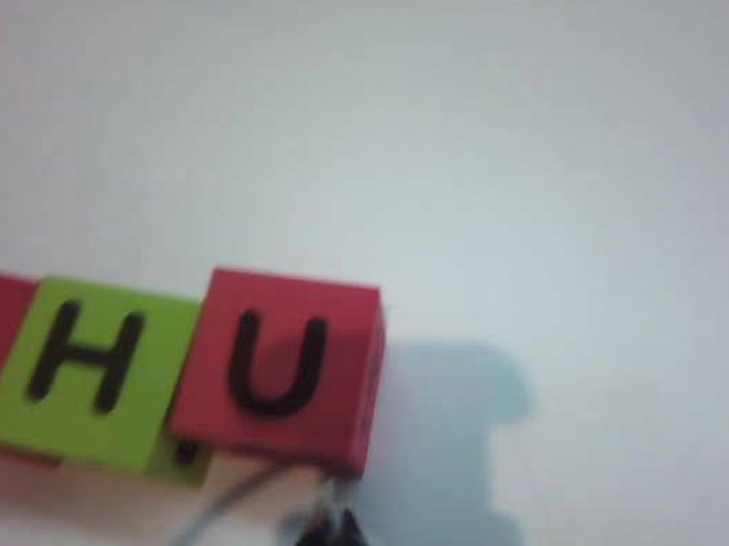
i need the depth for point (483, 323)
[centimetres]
approx. 22.6 centimetres

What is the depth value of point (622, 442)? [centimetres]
approx. 20.6 centimetres

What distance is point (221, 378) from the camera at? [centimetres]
approx. 17.1 centimetres

